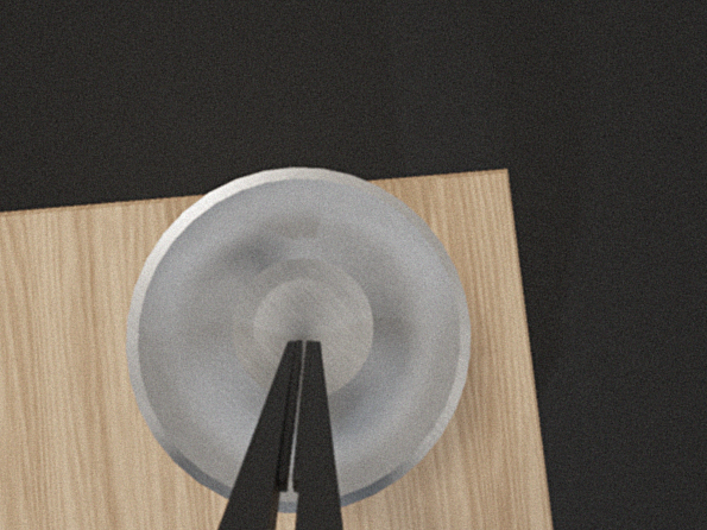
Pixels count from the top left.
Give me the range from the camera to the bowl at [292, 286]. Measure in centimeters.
16.4 cm
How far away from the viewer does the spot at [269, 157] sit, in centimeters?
81.5 cm
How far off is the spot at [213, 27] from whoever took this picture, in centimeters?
82.0 cm
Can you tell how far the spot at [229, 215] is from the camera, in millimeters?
139 mm
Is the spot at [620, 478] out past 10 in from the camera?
yes
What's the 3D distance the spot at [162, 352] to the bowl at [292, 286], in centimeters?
4.9 cm
